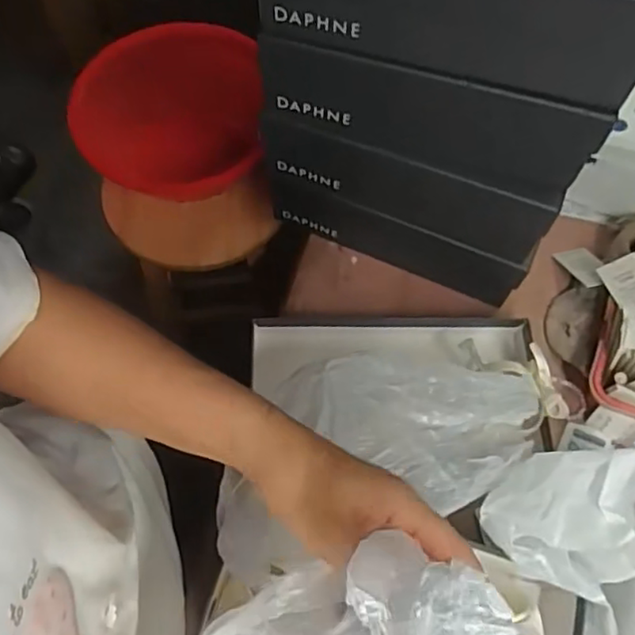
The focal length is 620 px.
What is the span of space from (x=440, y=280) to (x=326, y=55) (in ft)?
1.011

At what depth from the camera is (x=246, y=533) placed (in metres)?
0.518

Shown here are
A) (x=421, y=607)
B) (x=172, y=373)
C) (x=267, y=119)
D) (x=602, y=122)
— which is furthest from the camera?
(x=267, y=119)

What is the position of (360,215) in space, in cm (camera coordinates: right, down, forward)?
(4.4, -11.5, 70.3)

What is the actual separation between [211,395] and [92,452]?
169 mm

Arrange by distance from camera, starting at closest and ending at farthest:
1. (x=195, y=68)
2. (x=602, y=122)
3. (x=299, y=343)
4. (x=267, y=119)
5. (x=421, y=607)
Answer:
(x=421, y=607) → (x=602, y=122) → (x=267, y=119) → (x=299, y=343) → (x=195, y=68)

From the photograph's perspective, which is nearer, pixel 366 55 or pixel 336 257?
pixel 366 55

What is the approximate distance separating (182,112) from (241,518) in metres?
0.683

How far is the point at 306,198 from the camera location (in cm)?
71.6

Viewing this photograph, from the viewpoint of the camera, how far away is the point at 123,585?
37.8cm

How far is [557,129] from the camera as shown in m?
0.527

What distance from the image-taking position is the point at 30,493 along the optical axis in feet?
0.939

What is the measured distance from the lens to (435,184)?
0.616m

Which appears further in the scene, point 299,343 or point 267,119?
point 299,343

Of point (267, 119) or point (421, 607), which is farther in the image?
point (267, 119)

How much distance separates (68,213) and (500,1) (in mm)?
1166

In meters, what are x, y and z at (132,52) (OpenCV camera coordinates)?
(-0.284, -0.403, 0.921)

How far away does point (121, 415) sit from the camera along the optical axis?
0.369 m

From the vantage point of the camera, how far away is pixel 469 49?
0.489 meters

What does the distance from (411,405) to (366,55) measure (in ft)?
0.999

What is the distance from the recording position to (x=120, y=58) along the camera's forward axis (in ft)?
3.018

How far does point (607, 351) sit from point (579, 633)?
0.897 ft

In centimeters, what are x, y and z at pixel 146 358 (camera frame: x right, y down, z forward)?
(-10.4, 2.4, 36.6)
